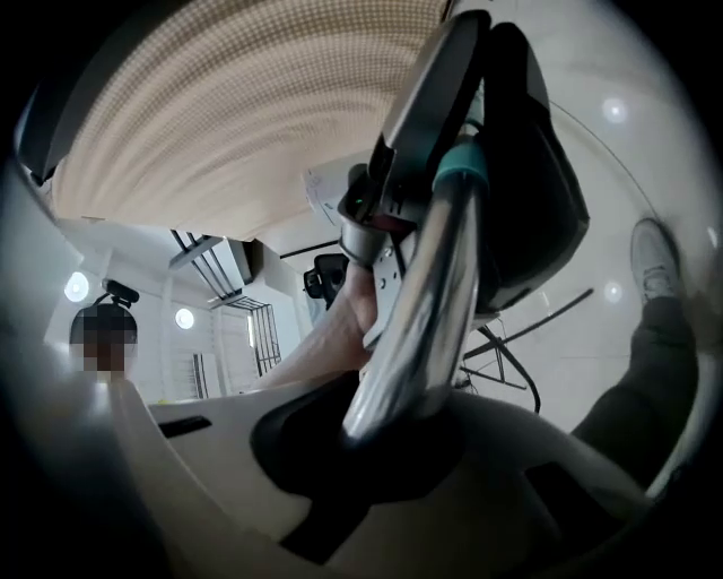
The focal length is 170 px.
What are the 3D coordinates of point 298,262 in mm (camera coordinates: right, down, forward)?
(-1050, -413, 2675)

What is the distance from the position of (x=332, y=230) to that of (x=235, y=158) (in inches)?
61.06

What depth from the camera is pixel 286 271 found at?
363.2 cm

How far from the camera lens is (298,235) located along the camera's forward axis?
6.557 ft

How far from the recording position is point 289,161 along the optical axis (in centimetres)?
78.0

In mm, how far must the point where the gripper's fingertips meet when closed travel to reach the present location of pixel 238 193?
1275

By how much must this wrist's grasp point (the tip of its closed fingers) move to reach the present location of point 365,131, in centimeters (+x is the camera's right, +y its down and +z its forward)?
(1.9, -87.6, 60.7)

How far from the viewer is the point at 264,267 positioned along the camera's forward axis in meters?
2.95

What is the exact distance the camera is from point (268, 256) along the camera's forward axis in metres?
3.08

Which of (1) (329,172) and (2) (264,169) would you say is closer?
(1) (329,172)

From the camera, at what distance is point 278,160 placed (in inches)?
29.01

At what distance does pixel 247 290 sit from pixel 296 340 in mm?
1528

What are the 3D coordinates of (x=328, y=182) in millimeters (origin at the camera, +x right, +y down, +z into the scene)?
(-121, -367, 533)

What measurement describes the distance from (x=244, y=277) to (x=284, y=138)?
283.7 centimetres

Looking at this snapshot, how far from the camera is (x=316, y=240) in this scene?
89.92 inches

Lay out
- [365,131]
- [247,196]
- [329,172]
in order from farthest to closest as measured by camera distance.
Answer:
1. [247,196]
2. [365,131]
3. [329,172]

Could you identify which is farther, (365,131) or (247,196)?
(247,196)

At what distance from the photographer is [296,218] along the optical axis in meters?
1.57

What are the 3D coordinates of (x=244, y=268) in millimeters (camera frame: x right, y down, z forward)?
(-1987, -329, 2524)

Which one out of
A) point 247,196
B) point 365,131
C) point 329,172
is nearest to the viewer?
point 329,172

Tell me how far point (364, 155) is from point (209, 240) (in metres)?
2.16

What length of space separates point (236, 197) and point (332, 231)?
52.29 inches

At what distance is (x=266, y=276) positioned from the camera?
295.7 centimetres

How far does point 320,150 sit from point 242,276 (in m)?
2.75

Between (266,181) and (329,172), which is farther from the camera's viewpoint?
(266,181)
